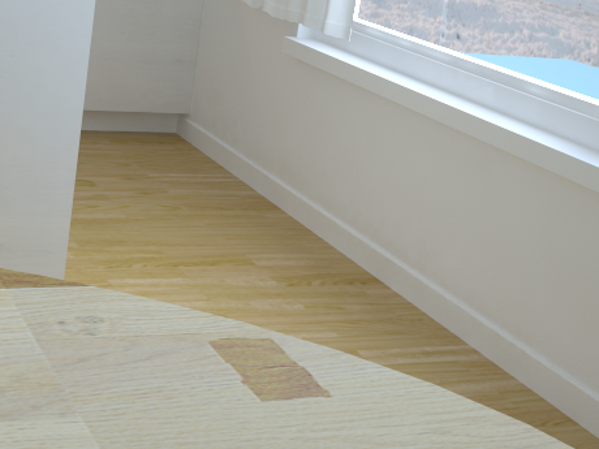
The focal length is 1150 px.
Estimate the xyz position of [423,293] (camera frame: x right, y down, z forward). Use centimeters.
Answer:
(31, 17, 304)

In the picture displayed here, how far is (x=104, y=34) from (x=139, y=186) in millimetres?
723

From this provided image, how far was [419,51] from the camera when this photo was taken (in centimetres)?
317

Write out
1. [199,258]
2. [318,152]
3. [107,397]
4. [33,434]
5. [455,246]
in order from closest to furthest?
[33,434], [107,397], [455,246], [199,258], [318,152]

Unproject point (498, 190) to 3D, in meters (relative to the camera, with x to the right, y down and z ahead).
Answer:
(0.46, -0.08, 2.78)

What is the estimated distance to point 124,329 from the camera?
32.2 inches

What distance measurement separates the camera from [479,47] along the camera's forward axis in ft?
9.74

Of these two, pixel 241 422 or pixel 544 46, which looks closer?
pixel 241 422

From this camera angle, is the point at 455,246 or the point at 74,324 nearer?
the point at 74,324

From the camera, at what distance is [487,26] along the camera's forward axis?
294cm

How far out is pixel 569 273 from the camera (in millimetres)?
2584

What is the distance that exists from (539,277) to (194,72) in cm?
202

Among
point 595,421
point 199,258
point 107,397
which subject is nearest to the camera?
point 107,397

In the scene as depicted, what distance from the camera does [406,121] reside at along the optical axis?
3.10m

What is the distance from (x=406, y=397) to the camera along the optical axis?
794 millimetres

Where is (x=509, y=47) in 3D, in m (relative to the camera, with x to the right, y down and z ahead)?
(0.52, -0.44, 2.87)

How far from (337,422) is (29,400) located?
0.19m

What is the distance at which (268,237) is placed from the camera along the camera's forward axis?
3.42 m

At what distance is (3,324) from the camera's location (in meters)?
0.79

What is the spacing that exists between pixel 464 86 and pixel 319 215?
712 mm

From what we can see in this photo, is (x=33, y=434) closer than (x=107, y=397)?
Yes

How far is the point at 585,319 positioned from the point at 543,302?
130 millimetres

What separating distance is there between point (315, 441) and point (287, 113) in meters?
3.01
